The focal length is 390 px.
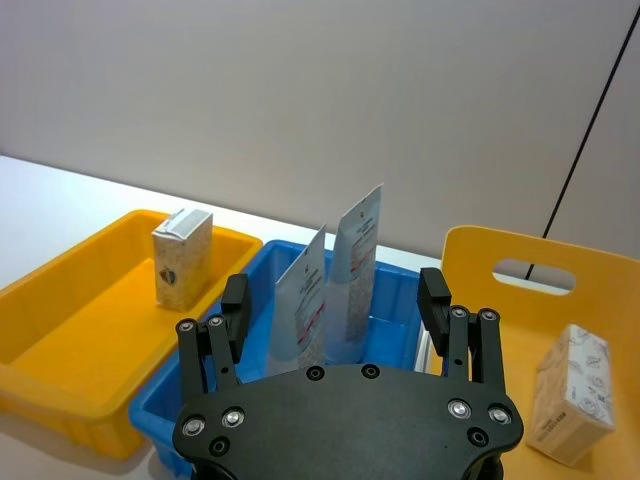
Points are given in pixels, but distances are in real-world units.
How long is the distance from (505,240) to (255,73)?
1.193 ft

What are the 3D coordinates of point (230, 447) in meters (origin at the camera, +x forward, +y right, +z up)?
(0.099, -0.023, -0.053)

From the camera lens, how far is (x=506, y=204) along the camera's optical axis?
0.497 m

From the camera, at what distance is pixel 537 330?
16.99 inches

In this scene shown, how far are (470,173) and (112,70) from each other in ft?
1.706

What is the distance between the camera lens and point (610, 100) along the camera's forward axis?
41.0 centimetres

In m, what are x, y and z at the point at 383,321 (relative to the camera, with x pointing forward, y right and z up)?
(0.426, 0.067, -0.090)

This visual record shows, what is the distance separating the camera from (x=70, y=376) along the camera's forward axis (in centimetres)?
33.8

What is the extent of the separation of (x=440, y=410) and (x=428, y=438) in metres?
0.010

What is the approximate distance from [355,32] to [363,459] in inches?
18.07

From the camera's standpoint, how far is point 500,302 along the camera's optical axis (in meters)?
0.432

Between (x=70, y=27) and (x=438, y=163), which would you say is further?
(x=70, y=27)

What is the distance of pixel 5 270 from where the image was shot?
45.8cm

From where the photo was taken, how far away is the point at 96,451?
29.2 cm

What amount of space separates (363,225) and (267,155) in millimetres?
298

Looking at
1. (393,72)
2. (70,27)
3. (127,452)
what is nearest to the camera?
(127,452)

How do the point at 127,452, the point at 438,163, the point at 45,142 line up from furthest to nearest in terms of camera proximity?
1. the point at 45,142
2. the point at 438,163
3. the point at 127,452

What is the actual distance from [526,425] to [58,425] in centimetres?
38.0

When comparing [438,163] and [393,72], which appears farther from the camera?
[438,163]

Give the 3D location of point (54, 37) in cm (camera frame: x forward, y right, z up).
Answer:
(56.6, -38.8, 29.2)

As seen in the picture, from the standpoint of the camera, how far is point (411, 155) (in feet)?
1.645

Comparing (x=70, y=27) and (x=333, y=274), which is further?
(x=70, y=27)

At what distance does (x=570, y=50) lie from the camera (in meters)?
0.399
